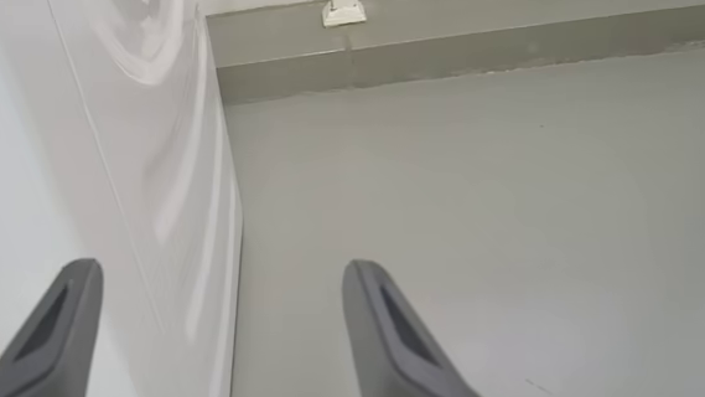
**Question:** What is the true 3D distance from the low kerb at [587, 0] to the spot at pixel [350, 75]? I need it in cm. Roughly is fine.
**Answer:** approx. 39 cm

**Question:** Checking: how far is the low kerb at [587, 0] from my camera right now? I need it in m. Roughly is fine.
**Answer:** approx. 1.10 m

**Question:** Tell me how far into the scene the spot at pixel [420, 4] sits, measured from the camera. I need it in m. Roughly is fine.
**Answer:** approx. 1.16 m

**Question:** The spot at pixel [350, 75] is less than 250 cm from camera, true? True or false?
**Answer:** true

